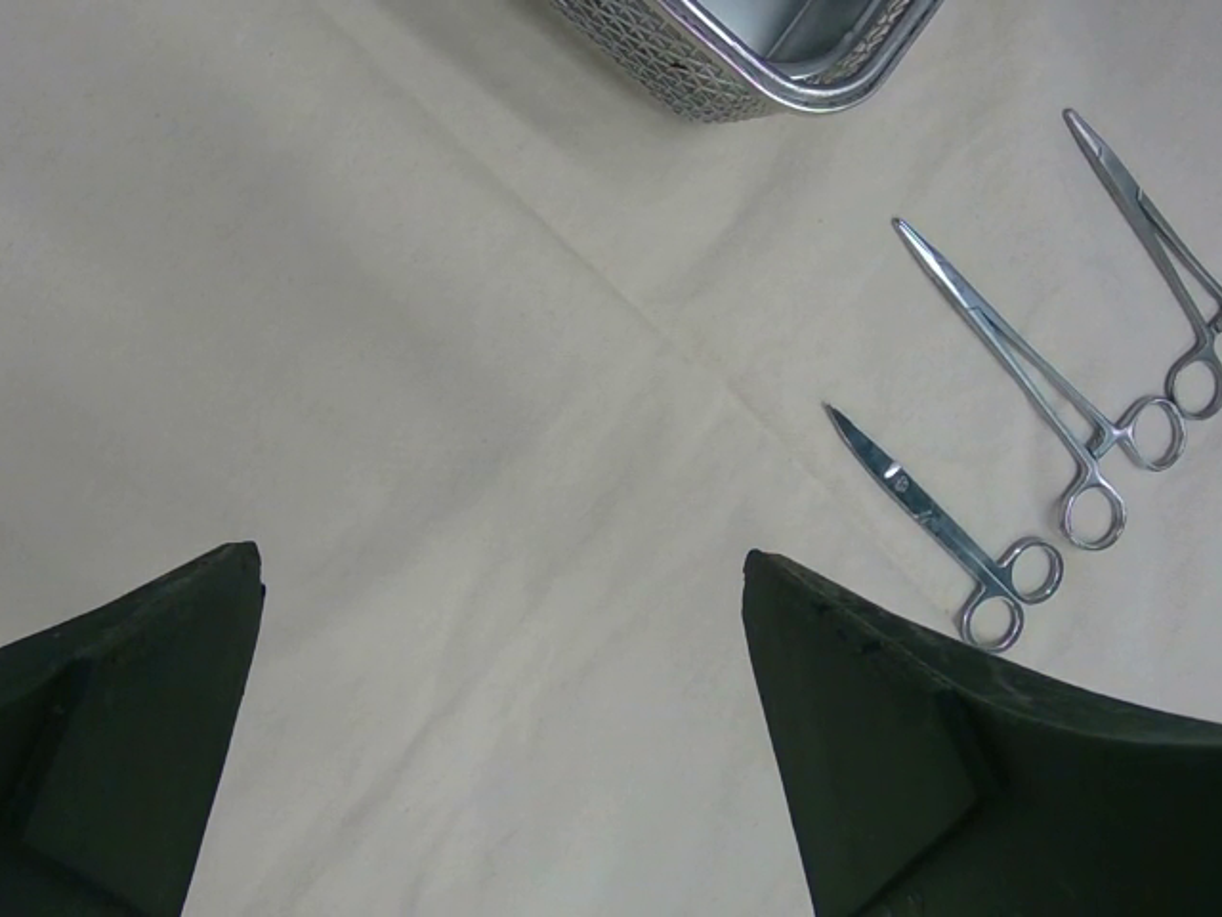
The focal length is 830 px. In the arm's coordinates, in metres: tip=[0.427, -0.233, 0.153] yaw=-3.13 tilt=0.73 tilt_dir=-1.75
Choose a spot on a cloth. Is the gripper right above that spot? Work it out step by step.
Cloth: pixel (189, 276)
Going straight down, the gripper lands at: (436, 458)
Offset right in the picture ≈ -0.074 m
Offset up in the picture ≈ 0.058 m
Picture right, in the arm's axes = (cos(yaw), sin(yaw)) = (cos(-3.13), sin(-3.13)) = (-1.000, -0.012)
Picture up, in the arm's axes = (-sin(yaw), cos(yaw)) = (0.012, -1.000)
Move = offset right · picture right + offset up · picture up = -0.074 · (-1.000, -0.012) + 0.058 · (0.012, -1.000) = (0.075, -0.057) m
Target = tip + move = (0.427, -0.233) + (0.075, -0.057) = (0.502, -0.290) m
Length of the move = √(0.075² + (-0.057)²) = 0.094 m
Lined up (within 0.02 m)? 0.094 ≥ 0.02, so no
